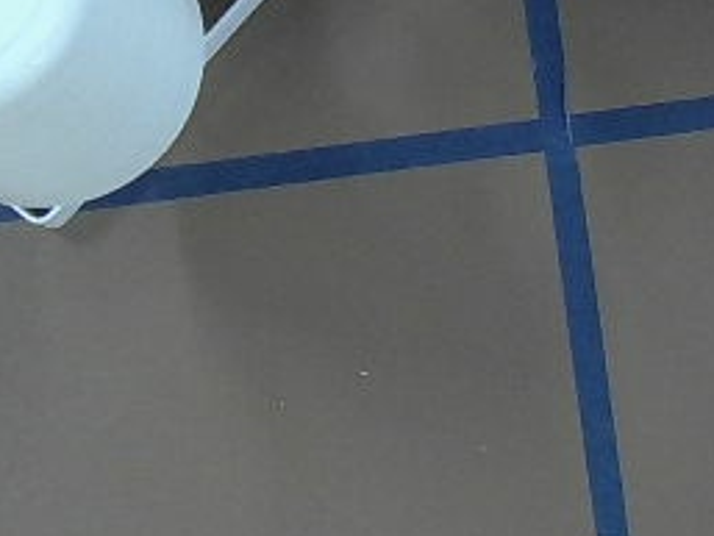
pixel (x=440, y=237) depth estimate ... 39 centimeters
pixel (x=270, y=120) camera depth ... 39 centimeters
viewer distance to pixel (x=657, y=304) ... 38 centimeters
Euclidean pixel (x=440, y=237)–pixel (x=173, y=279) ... 8 centimeters
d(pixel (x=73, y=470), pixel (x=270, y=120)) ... 12 centimeters
